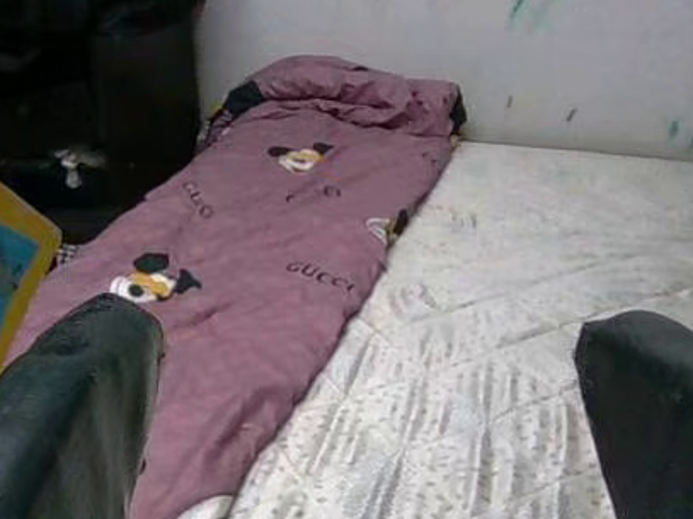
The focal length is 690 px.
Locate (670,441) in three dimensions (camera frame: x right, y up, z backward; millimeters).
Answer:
(36, -21, -78)

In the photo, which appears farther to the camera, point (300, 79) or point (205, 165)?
point (300, 79)

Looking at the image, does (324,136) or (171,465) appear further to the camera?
(324,136)

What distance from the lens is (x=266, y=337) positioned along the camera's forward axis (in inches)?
30.49

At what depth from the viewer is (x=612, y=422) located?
93 mm

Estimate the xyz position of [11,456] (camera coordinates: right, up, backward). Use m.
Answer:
(-0.030, -0.017, -0.059)

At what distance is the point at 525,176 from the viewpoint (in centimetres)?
126.5

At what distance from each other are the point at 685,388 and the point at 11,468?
0.225 feet

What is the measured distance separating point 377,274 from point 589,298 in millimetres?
273

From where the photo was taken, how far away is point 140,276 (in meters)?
0.91

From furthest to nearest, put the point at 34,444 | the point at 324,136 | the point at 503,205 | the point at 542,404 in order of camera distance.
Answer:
the point at 324,136
the point at 503,205
the point at 542,404
the point at 34,444

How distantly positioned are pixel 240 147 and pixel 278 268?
0.47m

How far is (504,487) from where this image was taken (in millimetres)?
608

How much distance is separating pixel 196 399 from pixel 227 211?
1.460 ft

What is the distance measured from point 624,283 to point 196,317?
55.9 centimetres

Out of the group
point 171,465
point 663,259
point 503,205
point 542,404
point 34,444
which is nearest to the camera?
point 34,444

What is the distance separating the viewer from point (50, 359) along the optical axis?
7.3 centimetres

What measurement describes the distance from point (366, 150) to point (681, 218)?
530mm

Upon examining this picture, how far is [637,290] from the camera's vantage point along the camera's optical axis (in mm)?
916

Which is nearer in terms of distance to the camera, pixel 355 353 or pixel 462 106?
pixel 355 353

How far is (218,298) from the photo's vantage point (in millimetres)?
848

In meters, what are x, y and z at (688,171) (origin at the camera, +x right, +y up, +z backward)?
(0.620, 0.159, -1.299)

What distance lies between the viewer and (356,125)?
1.38 metres
